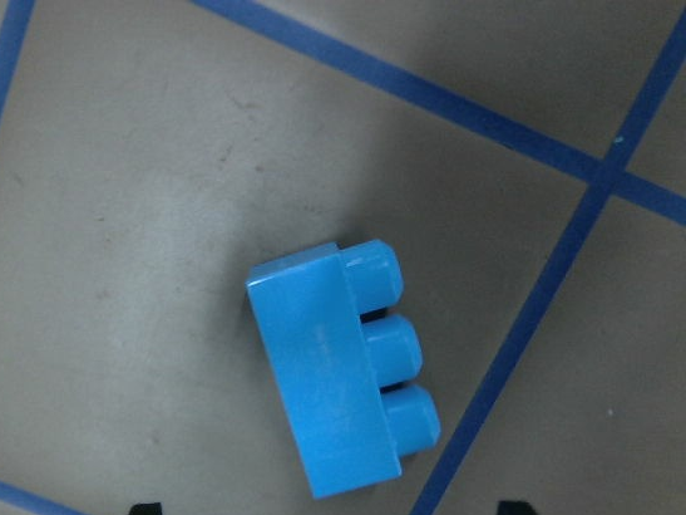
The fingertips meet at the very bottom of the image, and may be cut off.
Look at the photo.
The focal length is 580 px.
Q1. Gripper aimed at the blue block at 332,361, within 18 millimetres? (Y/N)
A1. N.

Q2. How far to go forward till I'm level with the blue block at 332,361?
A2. 68 millimetres.

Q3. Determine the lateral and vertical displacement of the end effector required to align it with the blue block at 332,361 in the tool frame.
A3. 4 millimetres right, then 28 millimetres up.

